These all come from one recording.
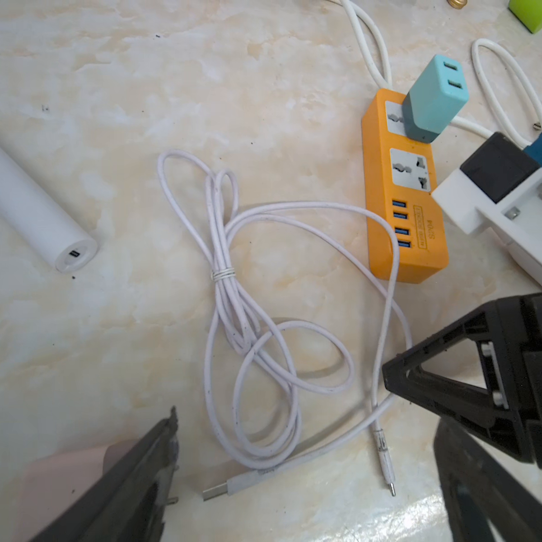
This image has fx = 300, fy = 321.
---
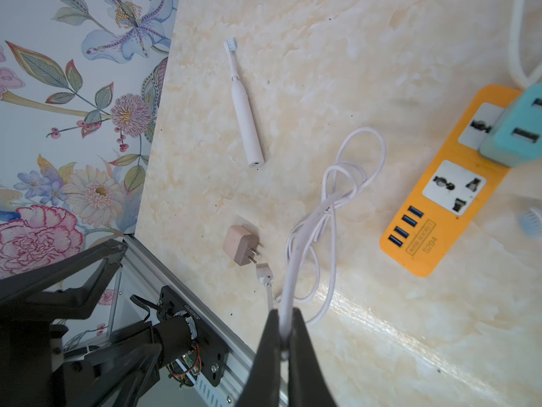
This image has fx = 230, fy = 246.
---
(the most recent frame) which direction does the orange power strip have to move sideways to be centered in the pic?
Left.
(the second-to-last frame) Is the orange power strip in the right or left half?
Right.
